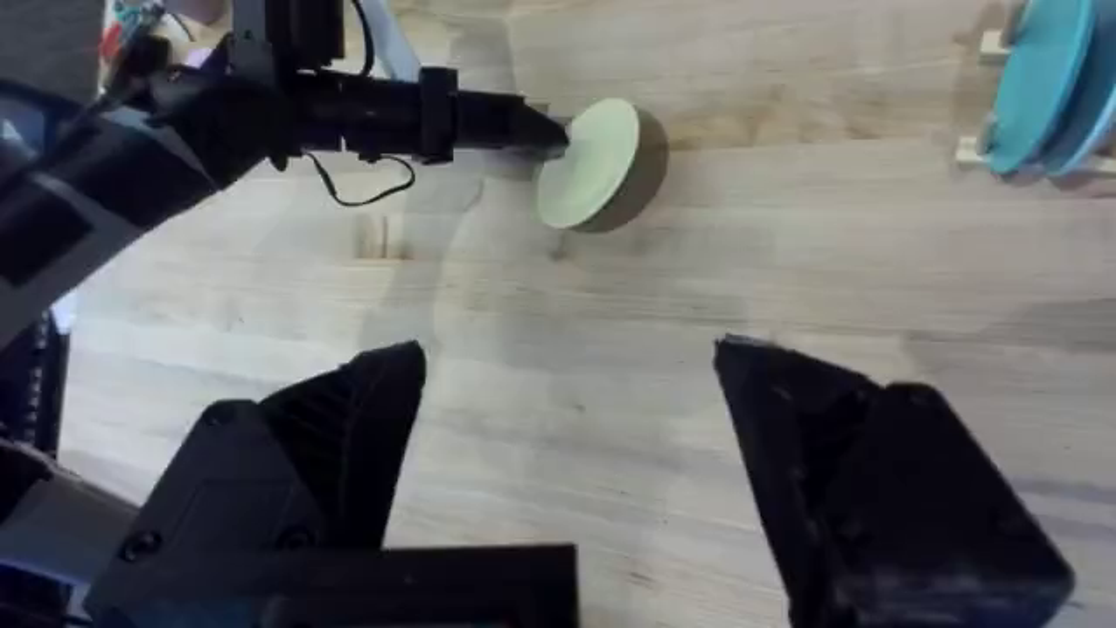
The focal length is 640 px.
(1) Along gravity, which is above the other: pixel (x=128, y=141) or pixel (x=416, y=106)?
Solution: Pixel (x=128, y=141).
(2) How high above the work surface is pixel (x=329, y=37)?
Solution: 0.165 m.
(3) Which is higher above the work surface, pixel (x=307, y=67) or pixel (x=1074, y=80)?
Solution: Pixel (x=307, y=67).
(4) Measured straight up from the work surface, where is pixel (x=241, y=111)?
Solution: 0.220 m.
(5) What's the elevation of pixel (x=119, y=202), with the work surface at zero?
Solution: 0.278 m.
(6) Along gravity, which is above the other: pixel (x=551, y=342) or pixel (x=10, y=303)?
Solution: Pixel (x=10, y=303).
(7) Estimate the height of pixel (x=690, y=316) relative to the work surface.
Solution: 0.000 m.
